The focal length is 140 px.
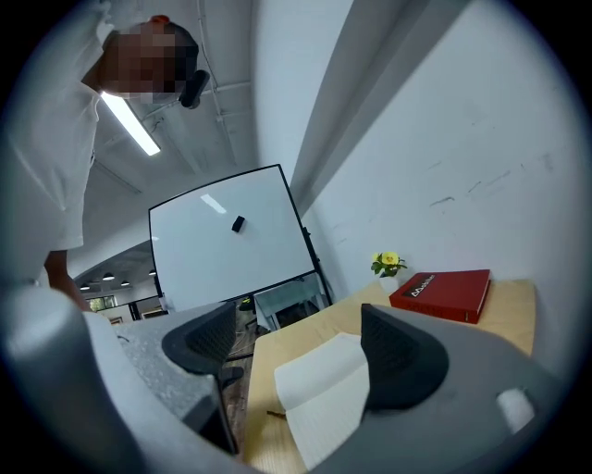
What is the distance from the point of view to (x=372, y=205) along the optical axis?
54.1 centimetres

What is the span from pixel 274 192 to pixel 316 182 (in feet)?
1.059

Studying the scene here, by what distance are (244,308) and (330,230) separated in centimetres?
194.8

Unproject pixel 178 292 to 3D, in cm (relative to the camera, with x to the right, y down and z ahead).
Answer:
(-83.6, 39.6, 78.8)

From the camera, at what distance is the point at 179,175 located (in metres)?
2.431

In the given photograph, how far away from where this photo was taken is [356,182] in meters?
0.585

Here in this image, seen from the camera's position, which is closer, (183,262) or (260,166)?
(183,262)

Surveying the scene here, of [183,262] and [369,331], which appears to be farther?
[183,262]

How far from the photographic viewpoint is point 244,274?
2.897 ft

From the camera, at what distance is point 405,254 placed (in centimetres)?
44.2

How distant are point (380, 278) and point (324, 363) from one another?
13.75 inches

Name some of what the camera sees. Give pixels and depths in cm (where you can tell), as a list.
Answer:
- strip light (130,125)
- whiteboard (223,245): 89.4 cm
- small potted flower (388,264): 41.1 cm
- red book (443,295)

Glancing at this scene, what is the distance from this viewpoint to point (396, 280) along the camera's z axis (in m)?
0.410

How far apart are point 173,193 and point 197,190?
2416 millimetres

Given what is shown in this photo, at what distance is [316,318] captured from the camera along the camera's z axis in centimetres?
48.4

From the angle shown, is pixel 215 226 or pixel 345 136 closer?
pixel 345 136

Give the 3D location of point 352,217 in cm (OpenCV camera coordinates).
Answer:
(29.4, -10.1, 69.0)

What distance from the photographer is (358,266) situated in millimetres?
764
